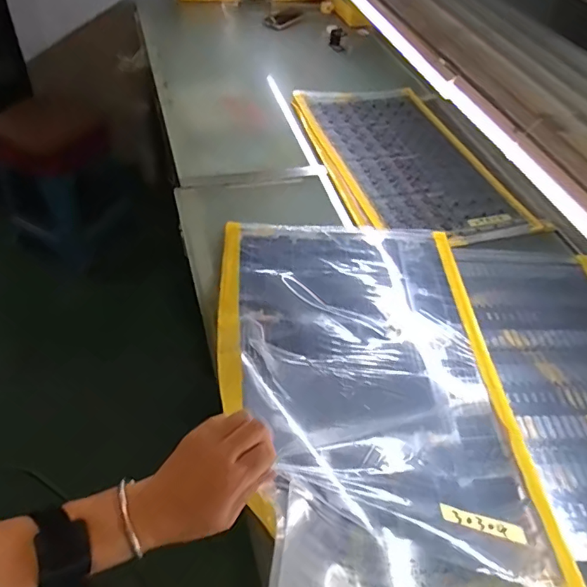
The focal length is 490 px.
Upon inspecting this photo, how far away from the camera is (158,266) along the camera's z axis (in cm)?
209.9

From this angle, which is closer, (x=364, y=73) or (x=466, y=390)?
(x=466, y=390)

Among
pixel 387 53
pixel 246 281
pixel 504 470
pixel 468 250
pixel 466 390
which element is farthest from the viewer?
pixel 387 53

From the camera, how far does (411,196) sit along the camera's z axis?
109.9cm

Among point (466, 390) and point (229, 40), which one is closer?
point (466, 390)

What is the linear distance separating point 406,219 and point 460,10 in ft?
1.334

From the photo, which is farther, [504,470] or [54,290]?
[54,290]

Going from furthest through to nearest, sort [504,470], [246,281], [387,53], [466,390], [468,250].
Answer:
1. [387,53]
2. [468,250]
3. [246,281]
4. [466,390]
5. [504,470]

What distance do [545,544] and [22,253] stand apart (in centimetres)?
200.4

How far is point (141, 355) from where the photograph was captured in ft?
6.771

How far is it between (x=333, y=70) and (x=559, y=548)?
1749 mm

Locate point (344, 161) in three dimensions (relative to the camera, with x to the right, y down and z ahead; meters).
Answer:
(0.120, -0.309, 1.156)

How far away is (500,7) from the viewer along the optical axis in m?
0.900

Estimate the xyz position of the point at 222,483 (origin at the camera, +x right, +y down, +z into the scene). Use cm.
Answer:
(-5.9, 15.9, 41.0)

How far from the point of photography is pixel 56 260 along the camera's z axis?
78.45 inches

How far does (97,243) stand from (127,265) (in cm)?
14.6

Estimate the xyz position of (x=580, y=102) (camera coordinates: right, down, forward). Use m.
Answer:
(0.462, -0.308, 0.792)

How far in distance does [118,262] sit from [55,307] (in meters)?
0.305

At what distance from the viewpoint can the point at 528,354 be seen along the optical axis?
82.6 cm

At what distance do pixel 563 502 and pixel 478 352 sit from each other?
244mm

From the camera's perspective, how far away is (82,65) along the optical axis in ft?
5.825

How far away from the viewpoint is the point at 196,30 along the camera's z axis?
1.833 metres

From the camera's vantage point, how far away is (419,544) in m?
0.608
